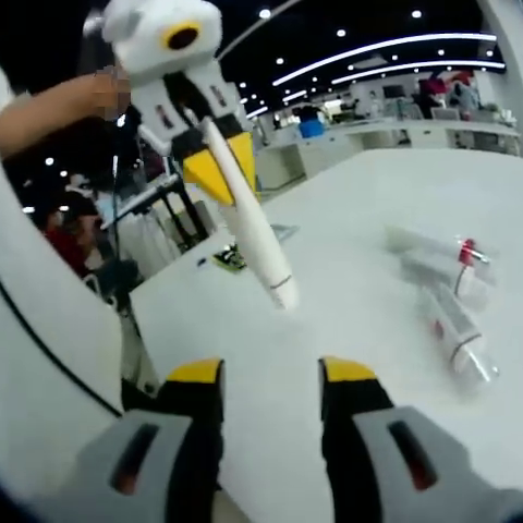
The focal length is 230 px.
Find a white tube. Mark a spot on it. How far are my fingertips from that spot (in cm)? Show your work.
Where the fingertips would meet: at (290, 352), depth ≈ 12.8 cm
White tube: at (257, 238), depth ≈ 18.0 cm
Forward = object depth - fingertip depth = 18.0 - 12.8 = 5.2 cm
Right of the fingertips ≈ -2.2 cm
Down from the fingertips ≈ -7.2 cm
Total distance = sqrt(forward^2 + right^2 + down^2) = sqrt(5.2^2 + (-2.2)^2 + (-7.2)^2) = 9.1 cm
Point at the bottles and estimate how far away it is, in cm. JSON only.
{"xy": [450, 294], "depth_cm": 15.5}
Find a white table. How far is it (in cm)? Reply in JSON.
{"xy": [357, 327], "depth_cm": 20.6}
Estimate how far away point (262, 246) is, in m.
0.18
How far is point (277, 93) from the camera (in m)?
4.27
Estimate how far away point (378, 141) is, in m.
2.69
